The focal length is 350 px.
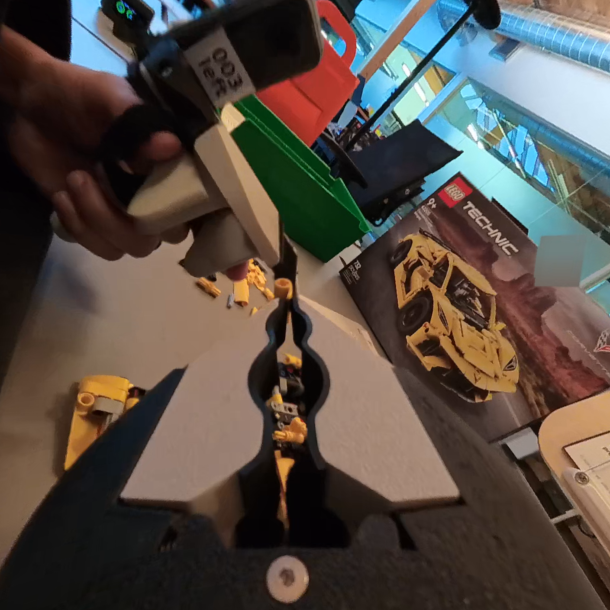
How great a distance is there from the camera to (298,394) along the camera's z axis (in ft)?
0.98

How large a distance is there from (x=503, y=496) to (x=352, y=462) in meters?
0.03

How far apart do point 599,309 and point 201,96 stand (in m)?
0.51

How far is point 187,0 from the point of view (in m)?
2.46

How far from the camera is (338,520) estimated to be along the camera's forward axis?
19.9 cm

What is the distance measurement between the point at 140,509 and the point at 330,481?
0.04 m

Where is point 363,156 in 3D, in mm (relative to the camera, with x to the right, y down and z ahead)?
(256, -642, 1629)

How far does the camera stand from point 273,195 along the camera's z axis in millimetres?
563

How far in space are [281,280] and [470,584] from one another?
0.12m

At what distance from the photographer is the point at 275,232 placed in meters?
0.15

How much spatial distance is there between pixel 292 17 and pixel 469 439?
240mm

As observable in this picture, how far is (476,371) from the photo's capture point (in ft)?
1.65

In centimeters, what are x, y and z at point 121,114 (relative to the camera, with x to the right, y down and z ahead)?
(-8.3, -8.4, 16.3)

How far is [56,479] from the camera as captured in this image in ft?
0.50

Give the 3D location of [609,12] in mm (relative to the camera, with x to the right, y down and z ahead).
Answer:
(3181, -3012, 4113)

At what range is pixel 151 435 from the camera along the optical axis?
2.85 inches

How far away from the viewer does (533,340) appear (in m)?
0.47
